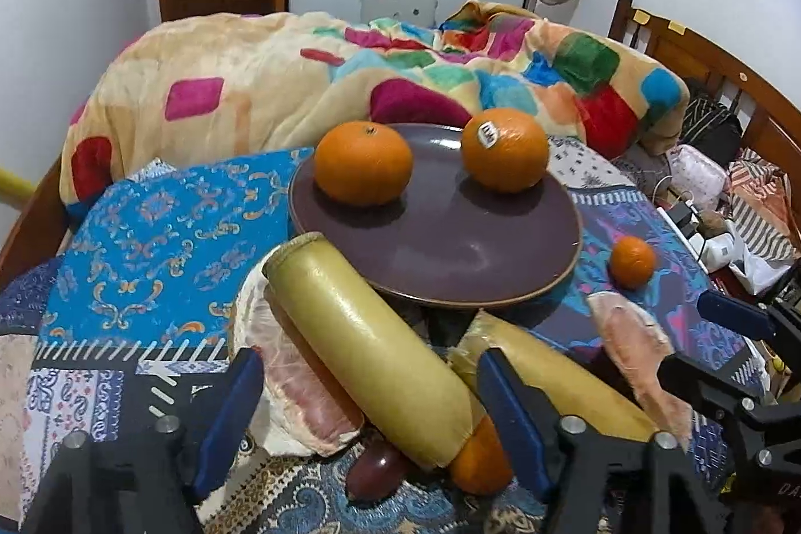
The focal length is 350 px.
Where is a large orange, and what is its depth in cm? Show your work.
Position in the image: (362, 162)
Edges: (314, 164), (412, 164)
Size in pixels = 412 - 314 = 98 px
Real size ~ 6.0 cm
Distance = focal length * real size / size in pixels = 350 * 6.0 / 98 = 21.4 cm
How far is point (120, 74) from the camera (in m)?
0.445
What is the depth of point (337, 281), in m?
0.139
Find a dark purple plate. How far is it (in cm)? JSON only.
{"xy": [457, 245], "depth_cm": 21.0}
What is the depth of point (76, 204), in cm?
43.2
